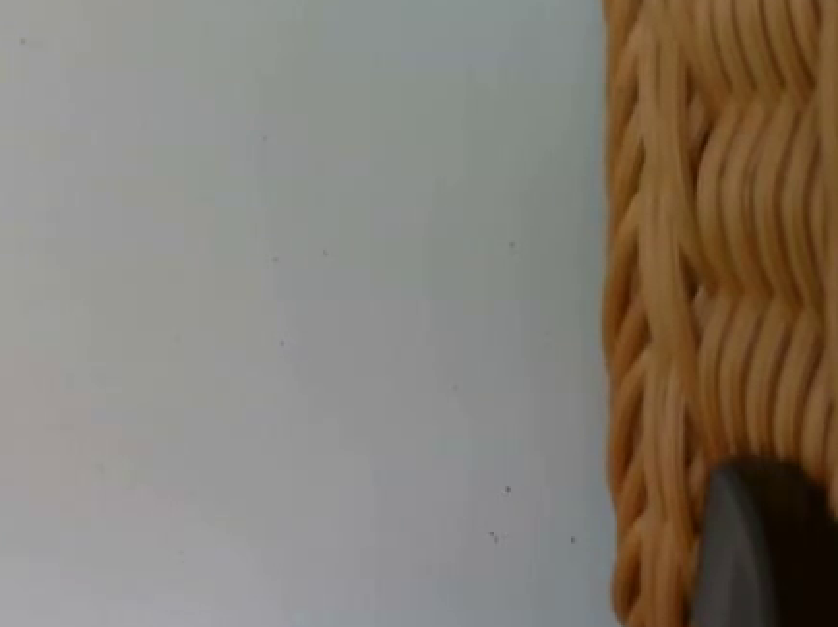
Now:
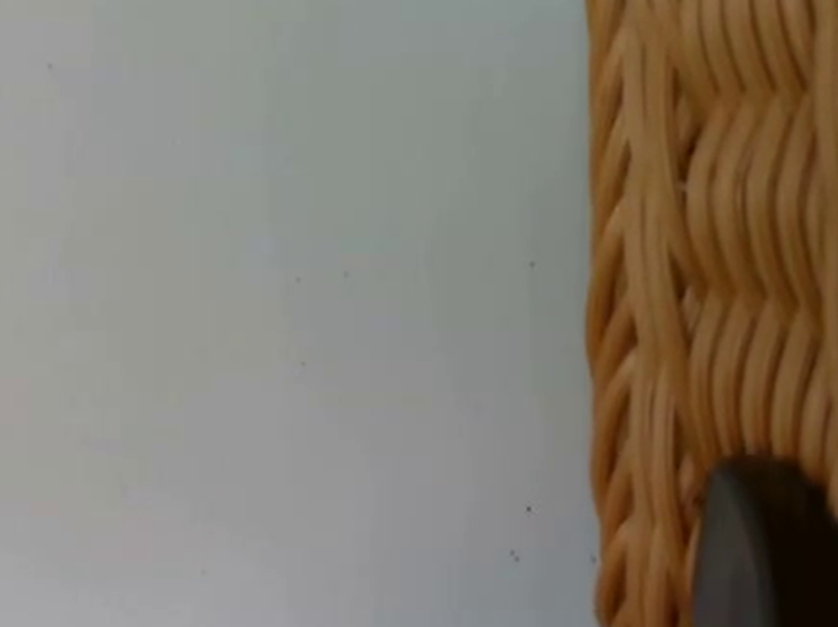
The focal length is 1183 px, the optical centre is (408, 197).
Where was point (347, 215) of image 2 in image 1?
[331, 192]
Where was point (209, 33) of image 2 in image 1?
[191, 7]
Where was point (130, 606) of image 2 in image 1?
[111, 584]
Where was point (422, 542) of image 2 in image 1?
[406, 520]
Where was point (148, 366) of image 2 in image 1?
[129, 343]
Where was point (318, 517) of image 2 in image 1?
[301, 495]
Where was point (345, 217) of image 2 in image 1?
[329, 194]
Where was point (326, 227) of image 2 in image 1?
[309, 204]
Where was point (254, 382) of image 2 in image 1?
[237, 359]
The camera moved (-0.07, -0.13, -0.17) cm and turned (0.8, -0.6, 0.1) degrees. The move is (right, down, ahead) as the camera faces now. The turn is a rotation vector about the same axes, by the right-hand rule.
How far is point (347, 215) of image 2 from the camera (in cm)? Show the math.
Same point in image 1: (331, 192)
Lens distortion: small
With the camera's turn undone = (331, 192) rotated by (-0.8, 0.6, -0.1) degrees = (343, 209)
Parallax in y = 209 − 215 = -6 px, too small to triangulate
Estimated depth ≈ 21.1 cm
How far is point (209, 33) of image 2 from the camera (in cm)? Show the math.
Same point in image 1: (191, 7)
Lens distortion: small
With the camera's turn undone = (191, 7) rotated by (-0.8, 0.6, -0.1) degrees = (204, 25)
Parallax in y = 25 − 33 = -8 px, too small to triangulate
Estimated depth ≈ 20.2 cm
